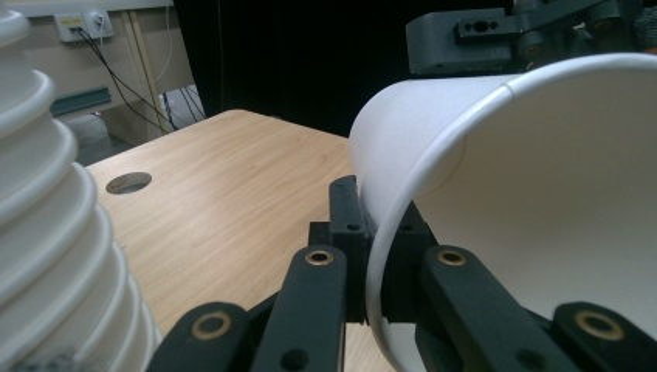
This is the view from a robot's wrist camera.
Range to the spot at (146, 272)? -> 11.2 inches.
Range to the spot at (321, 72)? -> 46.6 inches.
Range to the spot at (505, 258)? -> 6.4 inches.
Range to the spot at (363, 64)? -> 42.0 inches.
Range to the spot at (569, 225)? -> 5.5 inches.
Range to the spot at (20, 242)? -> 2.6 inches.
